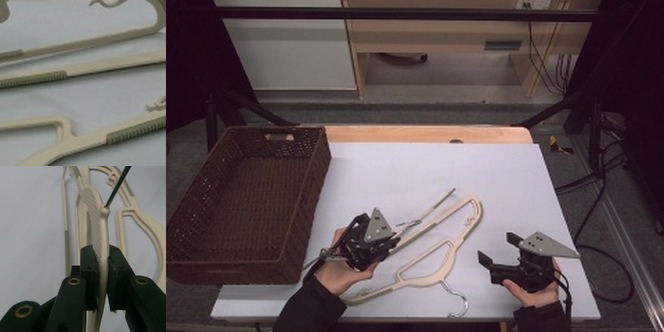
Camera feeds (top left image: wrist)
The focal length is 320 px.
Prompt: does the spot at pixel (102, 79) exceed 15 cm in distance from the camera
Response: yes

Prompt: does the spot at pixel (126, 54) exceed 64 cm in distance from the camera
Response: no

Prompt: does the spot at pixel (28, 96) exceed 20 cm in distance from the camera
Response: yes

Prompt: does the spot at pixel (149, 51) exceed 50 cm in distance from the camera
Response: no

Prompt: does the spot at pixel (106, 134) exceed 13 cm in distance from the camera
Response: yes

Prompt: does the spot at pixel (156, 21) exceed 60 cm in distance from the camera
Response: no

